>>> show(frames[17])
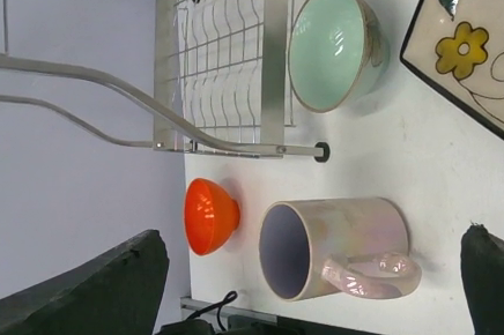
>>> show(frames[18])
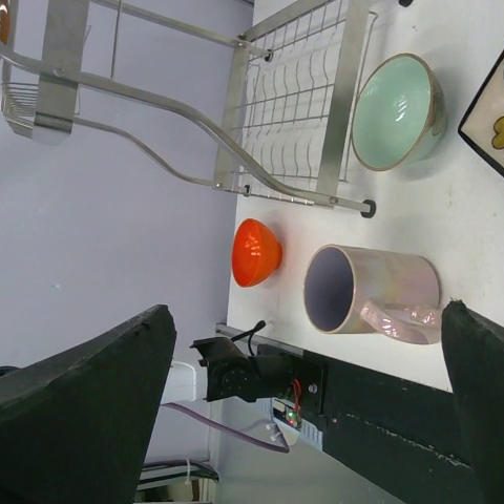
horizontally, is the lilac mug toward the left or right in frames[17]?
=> right
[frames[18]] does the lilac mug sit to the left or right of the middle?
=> right
